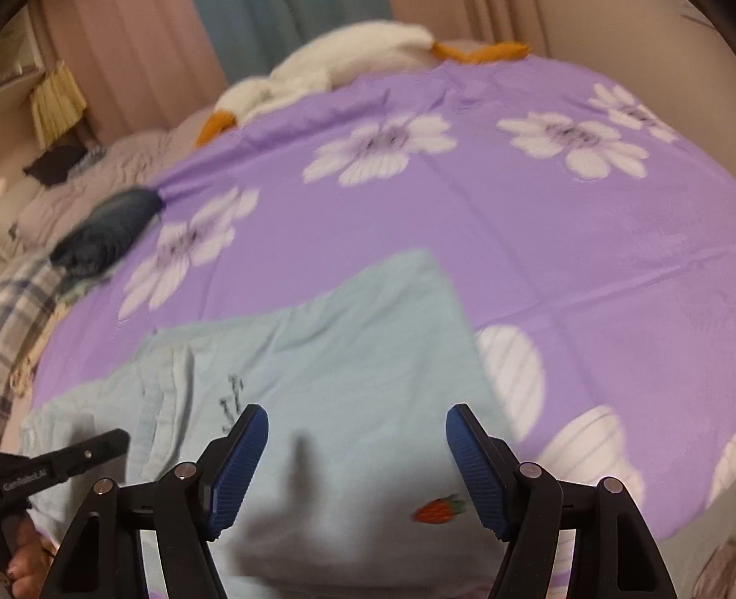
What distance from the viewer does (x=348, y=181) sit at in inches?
14.02

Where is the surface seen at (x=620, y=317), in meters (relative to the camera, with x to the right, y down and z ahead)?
(0.157, 0.006, 0.145)

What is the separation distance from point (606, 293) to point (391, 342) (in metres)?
0.15

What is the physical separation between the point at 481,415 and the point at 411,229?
167mm

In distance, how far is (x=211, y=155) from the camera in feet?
1.71

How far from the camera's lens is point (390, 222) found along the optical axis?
0.885ft

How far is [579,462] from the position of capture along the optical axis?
10.3 cm

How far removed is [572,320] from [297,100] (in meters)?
0.64

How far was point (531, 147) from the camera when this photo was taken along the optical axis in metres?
0.32

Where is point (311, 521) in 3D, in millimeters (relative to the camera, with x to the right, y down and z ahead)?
(-26, 102, 115)

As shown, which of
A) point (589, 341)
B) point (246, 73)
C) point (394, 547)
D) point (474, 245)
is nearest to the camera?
point (394, 547)

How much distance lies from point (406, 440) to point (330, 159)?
0.41m

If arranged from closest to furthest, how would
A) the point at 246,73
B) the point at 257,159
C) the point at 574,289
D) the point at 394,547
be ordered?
the point at 394,547 → the point at 574,289 → the point at 257,159 → the point at 246,73

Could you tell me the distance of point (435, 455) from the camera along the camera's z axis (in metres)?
0.12

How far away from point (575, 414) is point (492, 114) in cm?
49.1

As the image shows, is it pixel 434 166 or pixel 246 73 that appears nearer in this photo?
pixel 434 166

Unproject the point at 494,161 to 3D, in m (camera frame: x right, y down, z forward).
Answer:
(0.143, -0.159, 0.308)

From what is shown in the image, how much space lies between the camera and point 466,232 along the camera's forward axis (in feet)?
0.77

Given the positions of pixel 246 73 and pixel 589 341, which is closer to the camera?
pixel 589 341

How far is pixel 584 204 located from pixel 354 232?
0.708ft

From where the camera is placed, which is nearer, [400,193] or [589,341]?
[589,341]

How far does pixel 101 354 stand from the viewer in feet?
0.88

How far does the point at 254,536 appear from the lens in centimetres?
11.2
